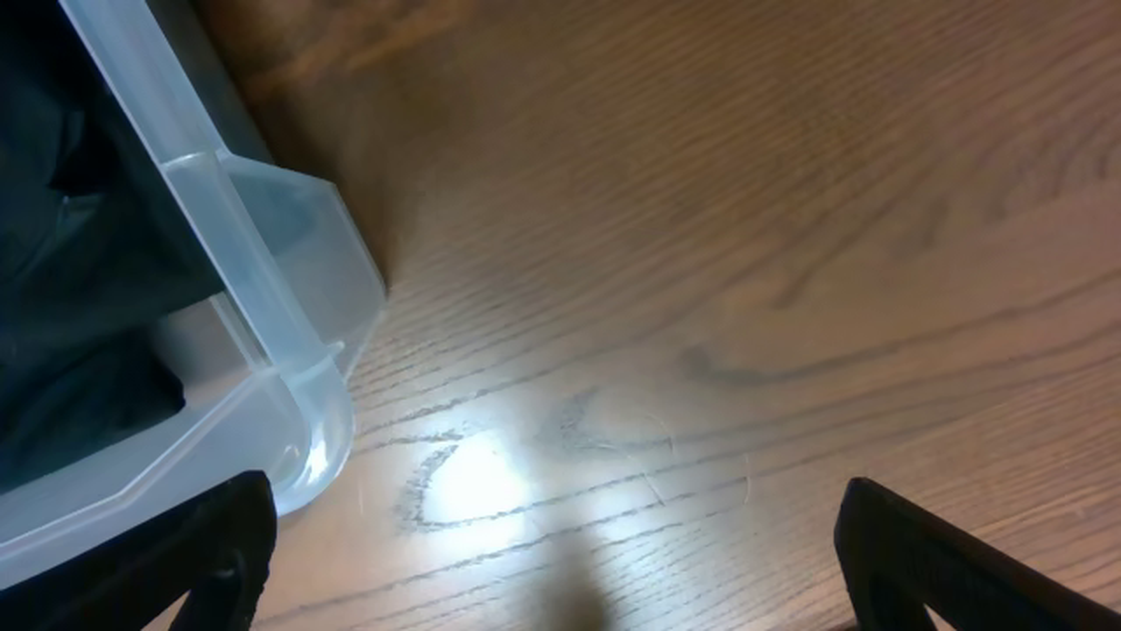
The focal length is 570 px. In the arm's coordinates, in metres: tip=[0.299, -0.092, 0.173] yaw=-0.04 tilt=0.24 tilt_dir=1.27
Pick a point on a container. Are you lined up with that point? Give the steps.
Container: pixel (302, 242)
Where the gripper would land: (533, 309)
Error right in the image: about -0.104 m
Error up in the image: about 0.033 m
Image right, in the arm's axes = (cos(yaw), sin(yaw)) = (cos(-0.04), sin(-0.04)) = (0.999, -0.040)
Image up, in the arm's axes = (-sin(yaw), cos(yaw)) = (0.040, 0.999)
Move = error right * image right + error up * image up = -0.104 * (0.999, -0.040) + 0.033 * (0.040, 0.999) = (-0.103, 0.037) m
New position = tip + move = (0.299, -0.092) + (-0.103, 0.037) = (0.196, -0.055) m
Distance to move = sqrt((-0.103)^2 + 0.037^2) = 0.109 m
Lined up (within 0.02 m)? 0.109 >= 0.02, so no
